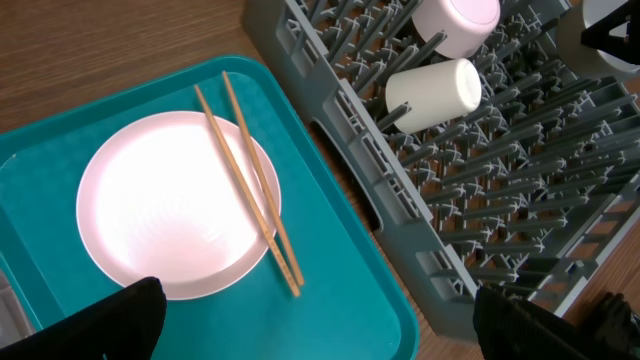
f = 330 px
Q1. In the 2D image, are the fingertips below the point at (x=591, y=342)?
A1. no

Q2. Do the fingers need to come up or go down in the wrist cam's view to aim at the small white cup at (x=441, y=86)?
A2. up

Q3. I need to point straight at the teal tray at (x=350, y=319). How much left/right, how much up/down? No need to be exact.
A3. right: 34 millimeters and down: 227 millimeters

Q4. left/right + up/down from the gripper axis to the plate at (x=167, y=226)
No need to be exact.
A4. left: 151 millimeters and down: 109 millimeters

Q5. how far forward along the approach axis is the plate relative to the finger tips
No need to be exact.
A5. 196 millimeters

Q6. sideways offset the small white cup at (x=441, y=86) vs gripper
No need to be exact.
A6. right: 125 millimeters

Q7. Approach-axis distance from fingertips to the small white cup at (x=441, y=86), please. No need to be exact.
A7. 274 millimeters

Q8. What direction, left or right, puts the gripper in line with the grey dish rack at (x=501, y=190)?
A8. right

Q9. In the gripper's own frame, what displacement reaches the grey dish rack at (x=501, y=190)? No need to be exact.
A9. right: 242 millimeters, down: 130 millimeters and forward: 313 millimeters

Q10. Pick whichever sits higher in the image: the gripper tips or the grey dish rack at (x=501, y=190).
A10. the grey dish rack at (x=501, y=190)

